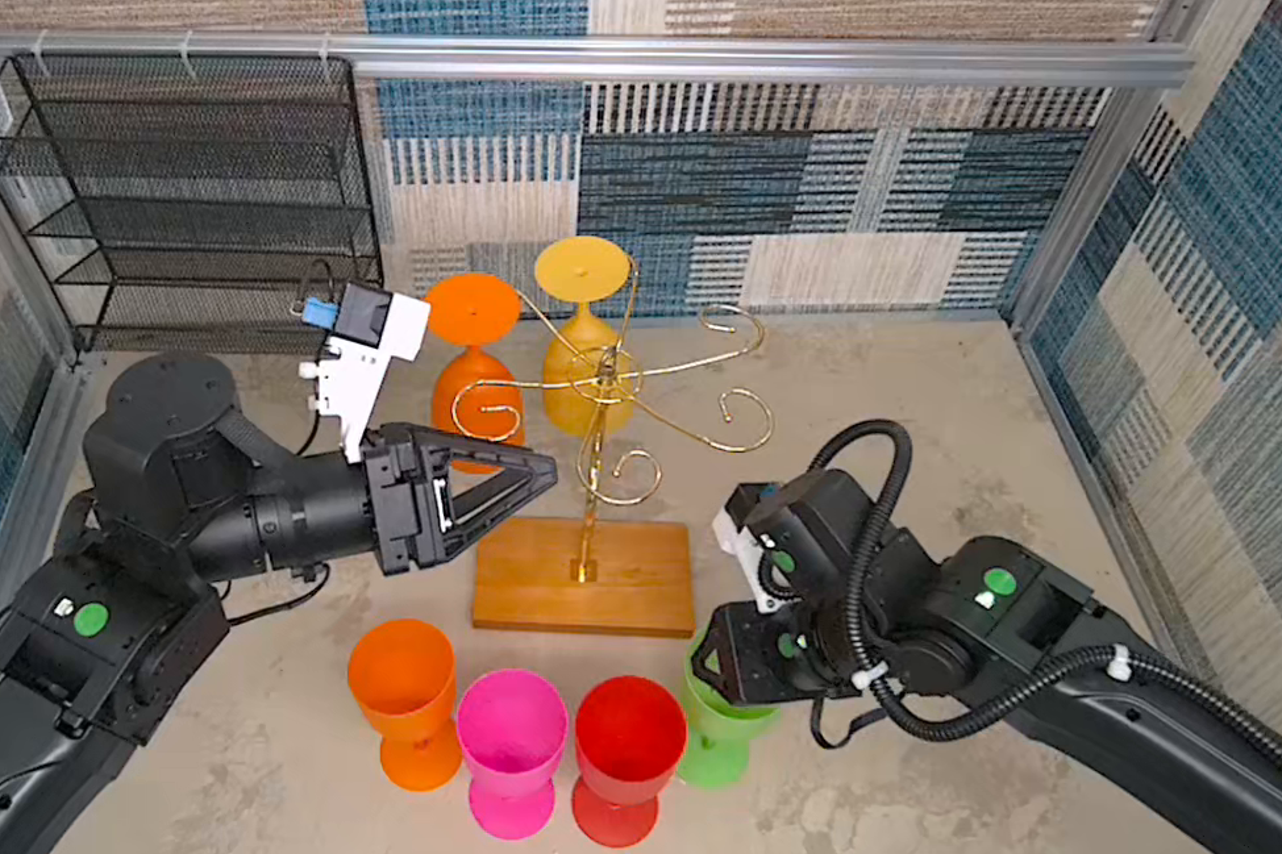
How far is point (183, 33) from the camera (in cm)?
94.3
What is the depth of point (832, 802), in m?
0.870
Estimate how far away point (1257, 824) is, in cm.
43.6
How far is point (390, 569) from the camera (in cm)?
49.3
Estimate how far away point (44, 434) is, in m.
1.195
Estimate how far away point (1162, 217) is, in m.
1.013
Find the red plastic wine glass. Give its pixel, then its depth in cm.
(631, 730), 78.0 cm
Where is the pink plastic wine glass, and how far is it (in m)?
(513, 724), 0.816 m
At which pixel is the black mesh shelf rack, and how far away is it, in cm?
(121, 169), 107.7 cm
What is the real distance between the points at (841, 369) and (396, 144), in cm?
58.4
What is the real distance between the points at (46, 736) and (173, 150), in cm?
78.5
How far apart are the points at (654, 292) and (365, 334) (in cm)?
79.3
